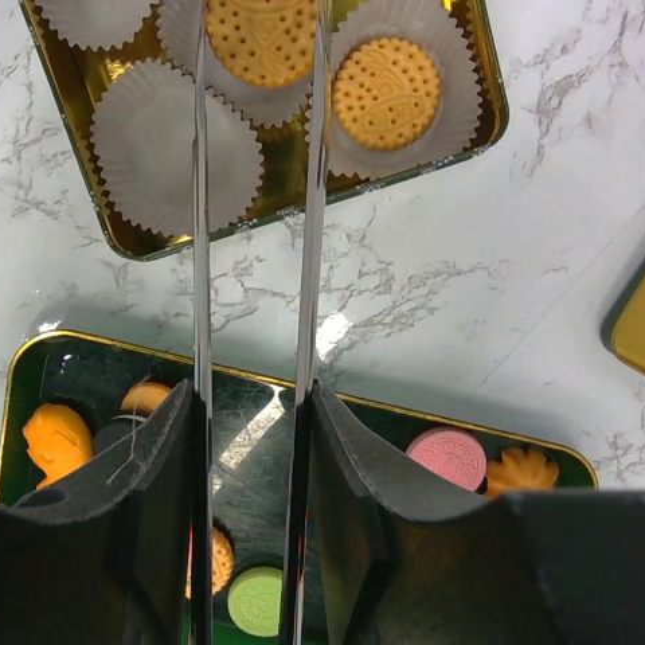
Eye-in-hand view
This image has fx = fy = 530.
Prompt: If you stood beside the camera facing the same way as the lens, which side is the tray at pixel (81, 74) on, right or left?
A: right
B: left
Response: B

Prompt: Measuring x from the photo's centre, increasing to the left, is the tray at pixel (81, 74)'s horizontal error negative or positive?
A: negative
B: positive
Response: B

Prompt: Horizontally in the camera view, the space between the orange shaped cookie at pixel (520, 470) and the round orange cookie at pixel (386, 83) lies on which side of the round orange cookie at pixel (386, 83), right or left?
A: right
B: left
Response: A

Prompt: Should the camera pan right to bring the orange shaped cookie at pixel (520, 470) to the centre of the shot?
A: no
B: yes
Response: B

